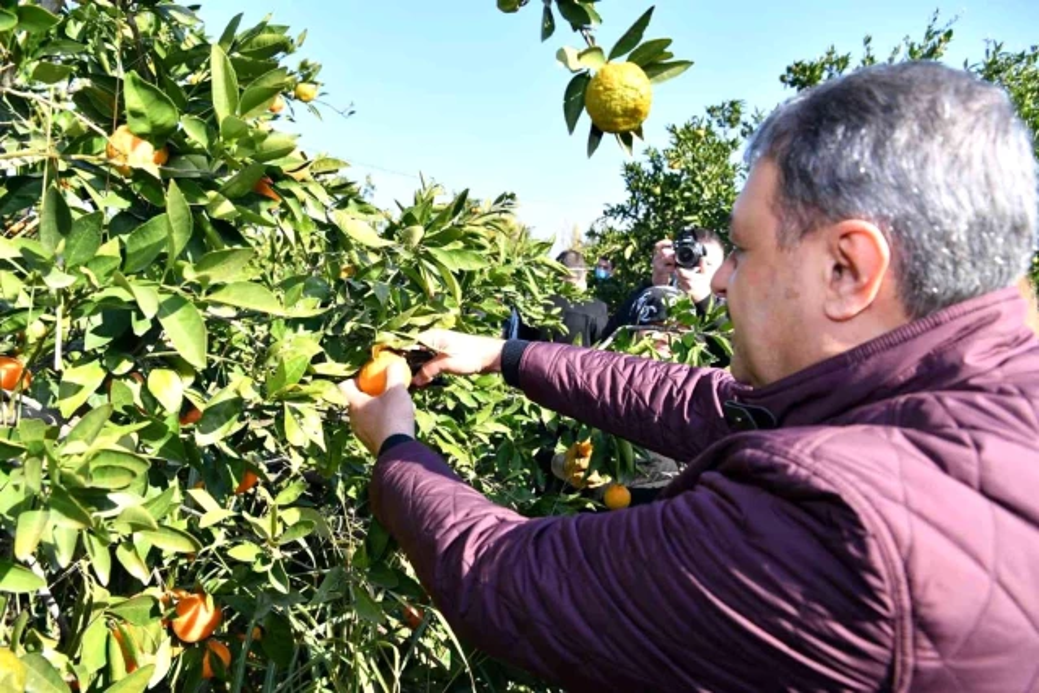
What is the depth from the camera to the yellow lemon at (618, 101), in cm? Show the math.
Edge pixels: (617, 61), (617, 133)
True size across the view ≈ 9.8 cm
Apparent size = 133 - 61 = 72 px
Focal length ≈ 920 px
Distance from the camera = focal length × true size / apparent size = 920 × 9.8 / 72 = 125.2 cm
